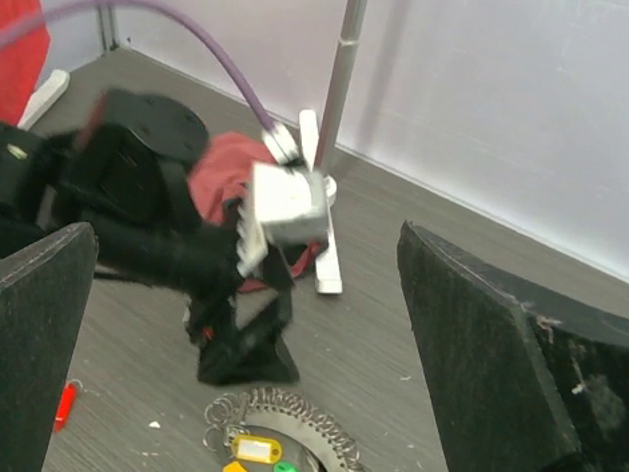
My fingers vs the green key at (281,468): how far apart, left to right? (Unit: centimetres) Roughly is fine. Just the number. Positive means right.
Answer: 3
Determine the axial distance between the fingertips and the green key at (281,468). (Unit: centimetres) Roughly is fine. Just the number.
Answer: 2
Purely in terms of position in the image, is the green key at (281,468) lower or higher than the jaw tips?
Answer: lower
